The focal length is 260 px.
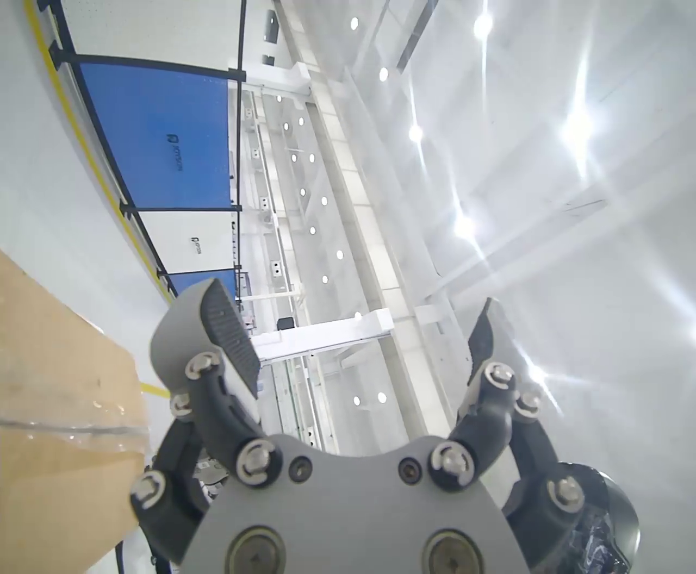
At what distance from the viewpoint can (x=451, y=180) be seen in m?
4.185

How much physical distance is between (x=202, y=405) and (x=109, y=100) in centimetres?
268.3

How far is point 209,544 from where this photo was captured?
4.6 centimetres

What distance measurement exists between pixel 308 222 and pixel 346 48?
398.0cm

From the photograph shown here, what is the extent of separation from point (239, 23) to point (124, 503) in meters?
2.351

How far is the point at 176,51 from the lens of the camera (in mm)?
1555

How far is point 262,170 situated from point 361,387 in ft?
19.896

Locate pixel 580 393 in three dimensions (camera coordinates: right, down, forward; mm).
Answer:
(2775, 1325, 3039)

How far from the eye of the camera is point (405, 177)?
5.003 meters

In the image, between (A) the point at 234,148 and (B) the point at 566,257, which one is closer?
(A) the point at 234,148

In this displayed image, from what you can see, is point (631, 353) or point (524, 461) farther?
point (631, 353)

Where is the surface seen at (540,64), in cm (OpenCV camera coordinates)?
(218.9, -264.3, 282.3)

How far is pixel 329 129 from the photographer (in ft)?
19.090

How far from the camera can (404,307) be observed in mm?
5388

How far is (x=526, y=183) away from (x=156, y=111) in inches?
155.70

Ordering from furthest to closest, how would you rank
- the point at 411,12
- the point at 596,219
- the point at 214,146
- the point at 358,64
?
the point at 358,64 > the point at 411,12 > the point at 596,219 > the point at 214,146

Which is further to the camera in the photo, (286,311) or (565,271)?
(286,311)

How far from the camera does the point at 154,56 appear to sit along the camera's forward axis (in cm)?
153.2

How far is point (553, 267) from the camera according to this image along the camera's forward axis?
317.2cm

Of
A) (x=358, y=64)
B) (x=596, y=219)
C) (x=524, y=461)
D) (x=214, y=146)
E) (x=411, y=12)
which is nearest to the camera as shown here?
(x=524, y=461)

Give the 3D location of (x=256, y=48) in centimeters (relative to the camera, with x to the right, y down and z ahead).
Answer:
(-226.3, -543.3, 560.0)

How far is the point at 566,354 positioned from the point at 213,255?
4774 mm

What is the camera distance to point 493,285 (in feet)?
12.742
